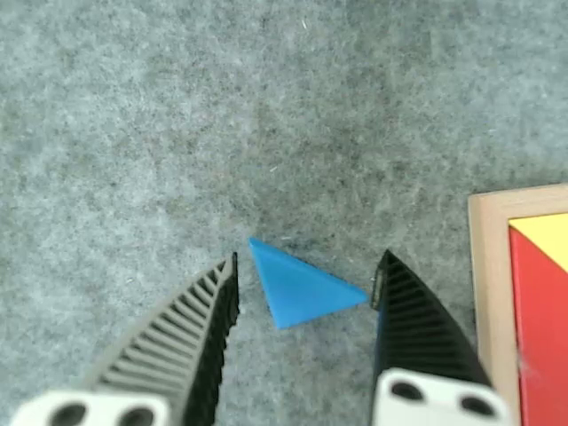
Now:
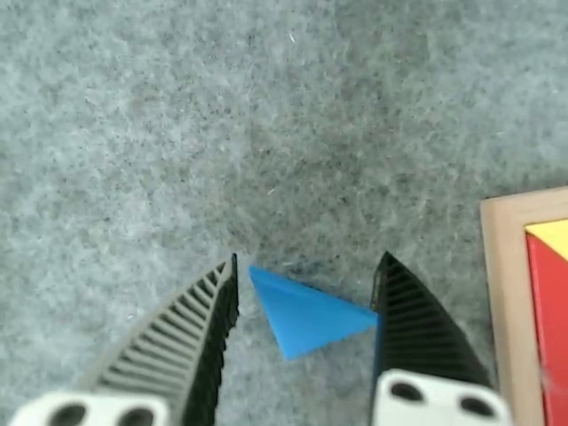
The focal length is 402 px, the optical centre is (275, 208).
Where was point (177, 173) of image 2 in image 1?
[185, 145]
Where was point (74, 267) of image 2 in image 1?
[78, 228]
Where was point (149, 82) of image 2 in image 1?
[164, 55]
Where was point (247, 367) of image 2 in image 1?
[239, 336]
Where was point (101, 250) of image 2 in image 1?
[106, 214]
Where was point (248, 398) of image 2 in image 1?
[238, 364]
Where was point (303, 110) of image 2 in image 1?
[309, 94]
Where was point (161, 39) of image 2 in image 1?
[179, 14]
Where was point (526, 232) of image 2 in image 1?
[509, 226]
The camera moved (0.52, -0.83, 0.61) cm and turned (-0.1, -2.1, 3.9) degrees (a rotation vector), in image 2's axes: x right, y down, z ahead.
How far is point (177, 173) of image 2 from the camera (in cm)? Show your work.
Same point in image 1: (185, 145)
Lens distortion: small
With the camera's turn undone = (185, 145) rotated by (0.1, 2.1, -3.9) degrees = (196, 150)
Disparity in y = 150 - 173 = -23 px
Pixels from centre = 150 - 208 = -58 px
Depth = (focal length * move down - pixels from centre * move ahead) / disparity = (402 * (-0.83) - (-58) * 0.61) / (-23) = (-333.66 - (-35.38)) / (-23) = -298.28 / (-23) = 13.0 cm
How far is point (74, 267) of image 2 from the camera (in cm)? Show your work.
Same point in image 1: (78, 228)
Lens distortion: small
With the camera's turn undone = (78, 228) rotated by (0.1, 2.1, -3.9) degrees = (98, 240)
Disparity in y = 240 - 267 = -27 px
Pixels from centre = 240 - 208 = 32 px
Depth = (focal length * move down - pixels from centre * move ahead) / disparity = (402 * (-0.83) - 32 * 0.61) / (-27) = (-333.66 - 19.52) / (-27) = -353.18 / (-27) = 13.1 cm
